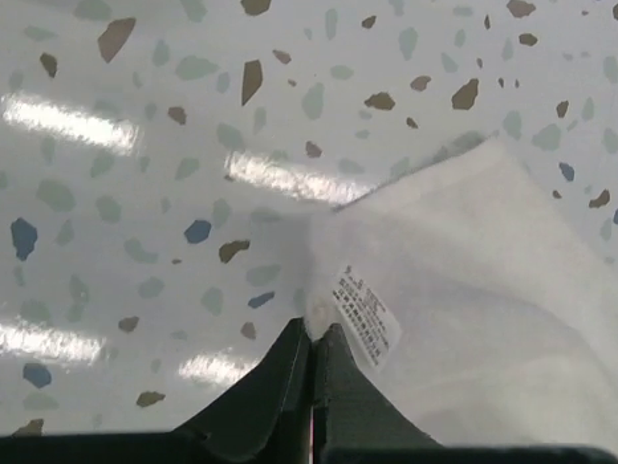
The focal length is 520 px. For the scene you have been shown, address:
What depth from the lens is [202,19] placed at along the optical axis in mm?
292

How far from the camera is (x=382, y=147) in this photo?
318mm

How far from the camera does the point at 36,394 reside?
11.21 inches

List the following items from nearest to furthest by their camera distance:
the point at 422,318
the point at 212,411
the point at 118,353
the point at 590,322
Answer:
1. the point at 212,411
2. the point at 118,353
3. the point at 422,318
4. the point at 590,322

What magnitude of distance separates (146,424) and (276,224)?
136 mm

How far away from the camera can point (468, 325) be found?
1.070 ft

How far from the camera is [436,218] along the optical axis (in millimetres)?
323

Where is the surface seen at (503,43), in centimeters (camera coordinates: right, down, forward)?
(12.7, -12.3, 33.1)

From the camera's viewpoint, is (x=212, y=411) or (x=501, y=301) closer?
(x=212, y=411)

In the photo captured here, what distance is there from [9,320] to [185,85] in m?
0.156

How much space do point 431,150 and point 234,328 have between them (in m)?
0.163

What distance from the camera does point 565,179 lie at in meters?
0.346

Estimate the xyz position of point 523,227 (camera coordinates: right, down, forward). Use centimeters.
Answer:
(14.3, -0.3, 33.5)

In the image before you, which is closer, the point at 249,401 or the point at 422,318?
the point at 249,401

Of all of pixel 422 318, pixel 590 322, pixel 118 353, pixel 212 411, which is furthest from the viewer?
pixel 590 322

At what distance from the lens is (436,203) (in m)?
0.323

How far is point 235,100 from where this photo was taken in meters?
0.298

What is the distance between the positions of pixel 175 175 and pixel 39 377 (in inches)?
5.16

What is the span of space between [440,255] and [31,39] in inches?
10.14

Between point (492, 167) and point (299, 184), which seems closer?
point (299, 184)

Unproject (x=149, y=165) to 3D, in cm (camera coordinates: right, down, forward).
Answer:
(-8.7, -3.7, 29.1)

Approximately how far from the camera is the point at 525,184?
33.7cm

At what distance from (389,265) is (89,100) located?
0.192m
